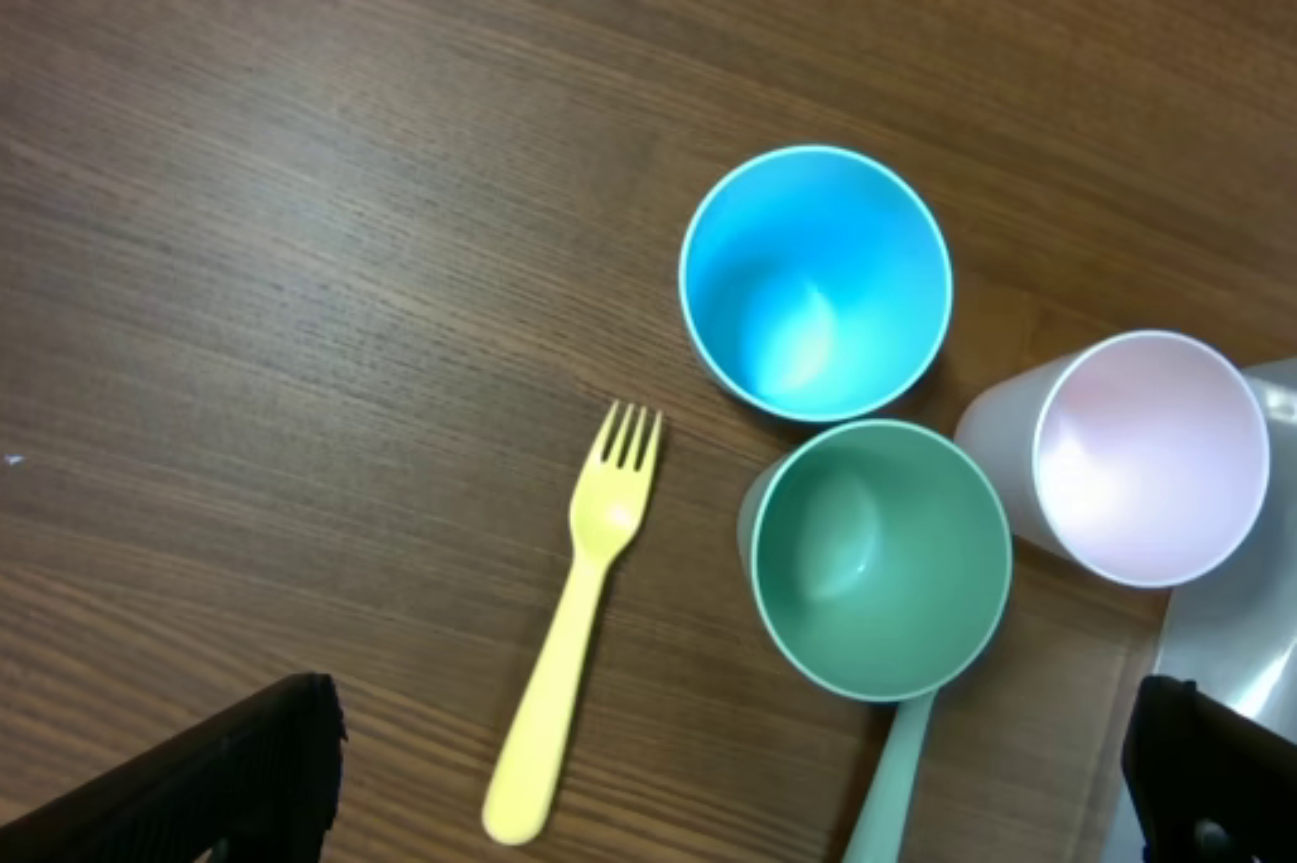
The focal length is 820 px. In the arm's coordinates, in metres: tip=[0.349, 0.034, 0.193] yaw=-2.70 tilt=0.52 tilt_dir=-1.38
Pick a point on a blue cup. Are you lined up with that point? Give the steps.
Blue cup: pixel (818, 288)
Going straight down, the gripper lands at: (654, 541)
Offset right in the picture ≈ 0.060 m
Offset up in the picture ≈ 0.094 m
Picture right, in the arm's axes = (cos(yaw), sin(yaw)) = (cos(-2.70), sin(-2.70)) = (-0.904, -0.427)
Picture up, in the arm's axes = (-sin(yaw), cos(yaw)) = (0.427, -0.904)
Move = offset right * picture right + offset up * picture up = 0.060 * (-0.904, -0.427) + 0.094 * (0.427, -0.904) = (-0.014, -0.111) m
New position = tip + move = (0.349, 0.034) + (-0.014, -0.111) = (0.335, -0.077) m
Length of the move = sqrt((-0.014)^2 + (-0.111)^2) = 0.112 m
Lined up (within 0.02 m)? 0.112 >= 0.02, so no
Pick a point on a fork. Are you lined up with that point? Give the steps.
Fork: pixel (616, 475)
Going straight down, the gripper lands at: (654, 541)
Offset right in the picture ≈ -0.014 m
Offset up in the picture ≈ 0.024 m
Picture right, in the arm's axes = (cos(yaw), sin(yaw)) = (cos(-2.70), sin(-2.70)) = (-0.904, -0.427)
Picture up, in the arm's axes = (-sin(yaw), cos(yaw)) = (0.427, -0.904)
Move = offset right * picture right + offset up * picture up = -0.014 * (-0.904, -0.427) + 0.024 * (0.427, -0.904) = (0.023, -0.016) m
New position = tip + move = (0.349, 0.034) + (0.023, -0.016) = (0.372, 0.018) m
Length of the move = sqrt(0.023^2 + (-0.016)^2) = 0.028 m
Lined up (within 0.02 m)? 0.028 >= 0.02, so no
